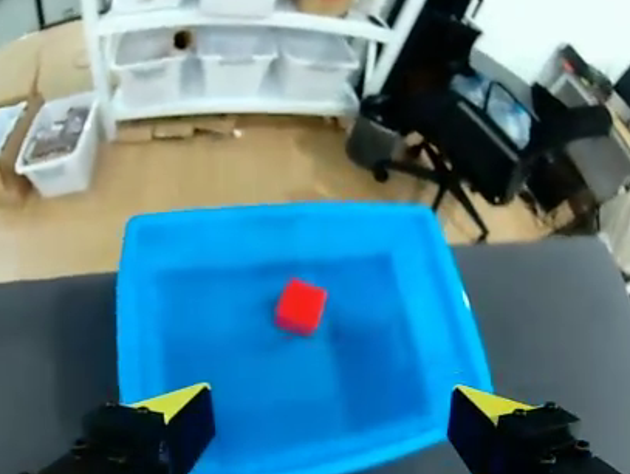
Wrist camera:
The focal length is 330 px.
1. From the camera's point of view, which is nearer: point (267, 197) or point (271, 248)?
point (271, 248)
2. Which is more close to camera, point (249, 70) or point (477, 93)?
point (249, 70)
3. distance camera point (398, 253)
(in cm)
28.5 centimeters
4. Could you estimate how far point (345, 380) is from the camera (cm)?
23.3 centimeters
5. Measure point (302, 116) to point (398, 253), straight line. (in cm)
133.8 centimeters
